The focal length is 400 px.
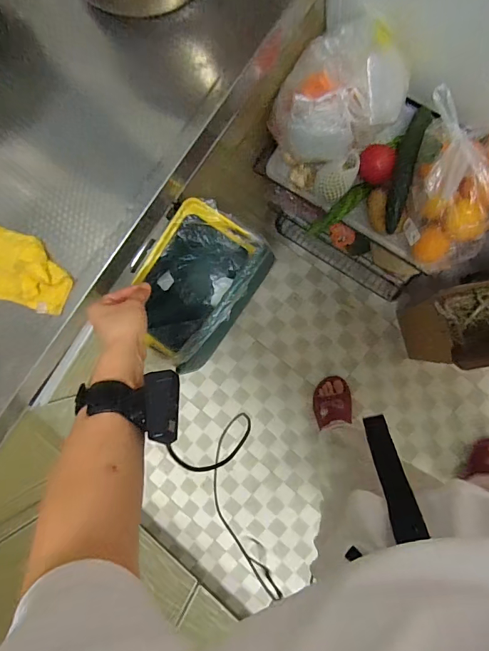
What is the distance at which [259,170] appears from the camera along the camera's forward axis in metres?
0.791

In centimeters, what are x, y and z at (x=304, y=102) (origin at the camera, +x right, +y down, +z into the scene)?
(9.1, -34.3, 61.7)

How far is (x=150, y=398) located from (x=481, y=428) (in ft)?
3.594

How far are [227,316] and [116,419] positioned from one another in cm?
30.0

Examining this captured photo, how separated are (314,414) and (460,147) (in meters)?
0.854

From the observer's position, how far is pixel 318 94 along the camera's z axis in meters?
0.608

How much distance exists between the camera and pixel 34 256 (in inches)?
21.86

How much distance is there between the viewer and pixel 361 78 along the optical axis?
595 millimetres

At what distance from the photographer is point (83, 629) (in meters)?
0.236

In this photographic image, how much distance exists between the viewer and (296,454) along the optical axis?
122.0 cm

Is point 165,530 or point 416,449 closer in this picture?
point 416,449

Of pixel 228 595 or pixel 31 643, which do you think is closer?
pixel 31 643

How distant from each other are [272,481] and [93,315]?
96.5cm

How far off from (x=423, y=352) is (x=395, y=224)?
638 mm

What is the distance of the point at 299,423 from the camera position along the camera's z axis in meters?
1.255

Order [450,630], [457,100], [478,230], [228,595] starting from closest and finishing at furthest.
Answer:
[450,630] → [478,230] → [457,100] → [228,595]

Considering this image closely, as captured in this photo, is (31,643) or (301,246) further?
(301,246)

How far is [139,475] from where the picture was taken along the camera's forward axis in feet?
1.228

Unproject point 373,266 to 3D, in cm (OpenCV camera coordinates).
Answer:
(32.0, -14.5, 99.2)

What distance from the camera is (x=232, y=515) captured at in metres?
1.270

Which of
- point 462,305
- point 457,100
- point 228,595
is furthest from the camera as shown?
point 228,595

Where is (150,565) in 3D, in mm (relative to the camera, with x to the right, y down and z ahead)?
(-267, 678, 1136)

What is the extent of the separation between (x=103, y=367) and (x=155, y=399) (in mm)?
71
